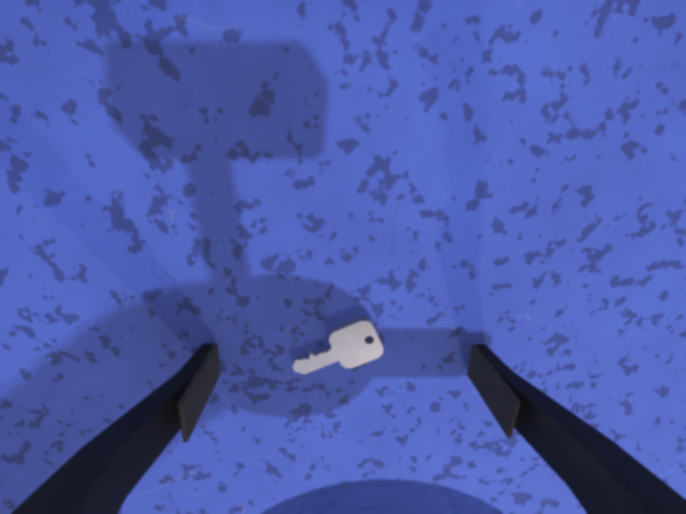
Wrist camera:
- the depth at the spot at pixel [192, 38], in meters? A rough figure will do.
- 0.10 m
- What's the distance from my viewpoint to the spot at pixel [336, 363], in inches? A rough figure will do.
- 5 in
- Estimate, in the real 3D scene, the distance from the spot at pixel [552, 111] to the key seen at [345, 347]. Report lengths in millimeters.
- 116 mm
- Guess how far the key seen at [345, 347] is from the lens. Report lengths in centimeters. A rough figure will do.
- 13 cm
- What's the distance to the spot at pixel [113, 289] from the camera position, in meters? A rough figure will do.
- 0.12 m
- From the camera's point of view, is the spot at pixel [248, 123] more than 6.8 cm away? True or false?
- true
